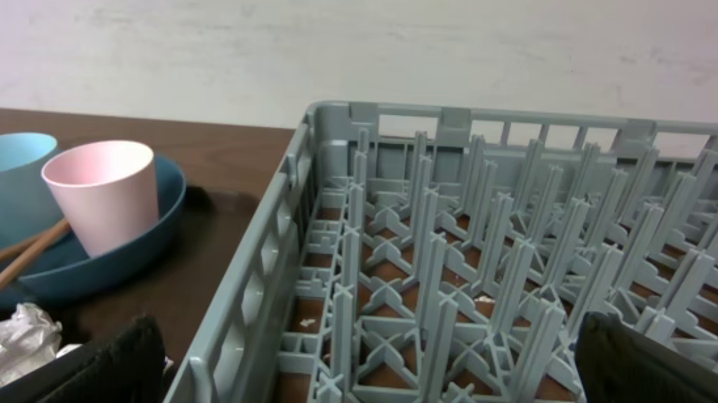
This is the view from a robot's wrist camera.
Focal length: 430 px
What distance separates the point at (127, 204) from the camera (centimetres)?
~31.9 cm
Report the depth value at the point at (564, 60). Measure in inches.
~21.1 in
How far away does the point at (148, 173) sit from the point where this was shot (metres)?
~0.329 m
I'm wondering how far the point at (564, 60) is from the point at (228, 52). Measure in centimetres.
~44.3 cm
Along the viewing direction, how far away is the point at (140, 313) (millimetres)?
~315 mm
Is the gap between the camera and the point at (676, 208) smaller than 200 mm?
no
